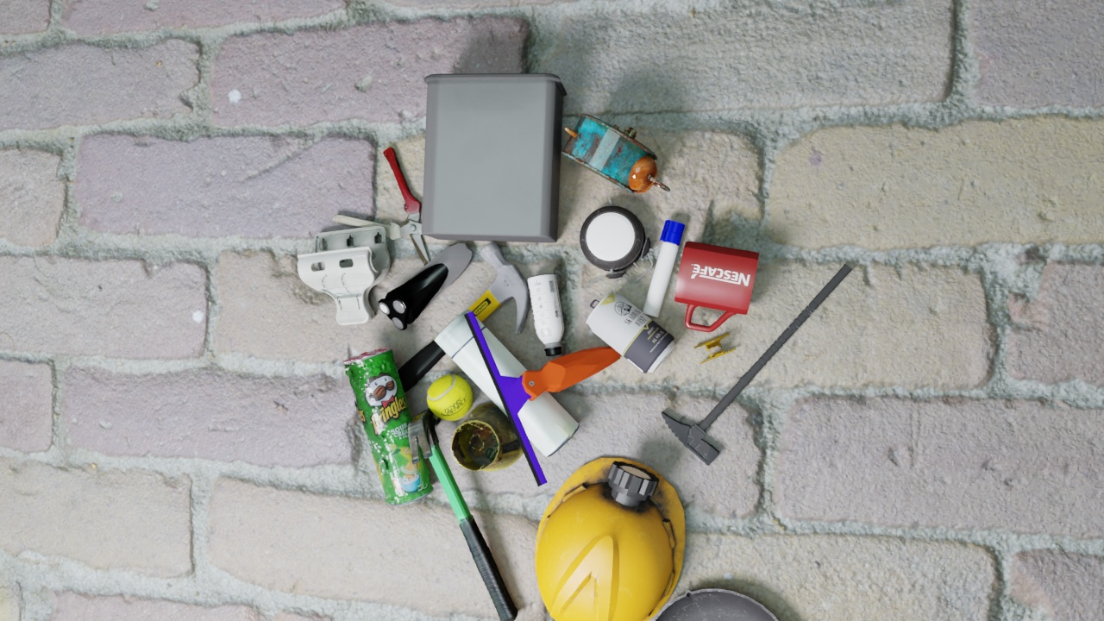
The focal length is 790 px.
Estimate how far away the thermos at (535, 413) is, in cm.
110.3
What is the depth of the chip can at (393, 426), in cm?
113.8
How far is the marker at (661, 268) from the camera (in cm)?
109.8
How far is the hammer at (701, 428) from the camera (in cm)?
107.2
